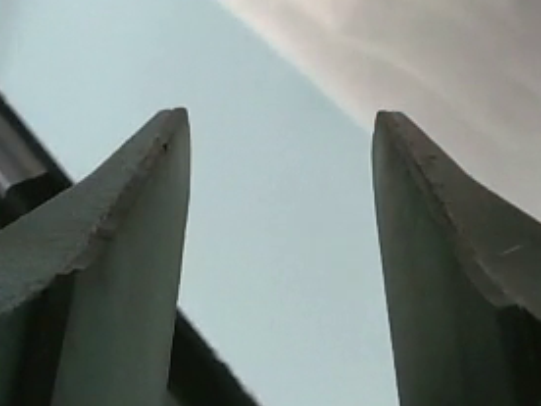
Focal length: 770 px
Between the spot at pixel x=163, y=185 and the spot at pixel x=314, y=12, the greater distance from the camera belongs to the spot at pixel x=314, y=12.
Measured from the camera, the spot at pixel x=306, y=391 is 234 millimetres away.
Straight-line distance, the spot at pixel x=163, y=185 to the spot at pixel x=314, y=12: 94 millimetres.
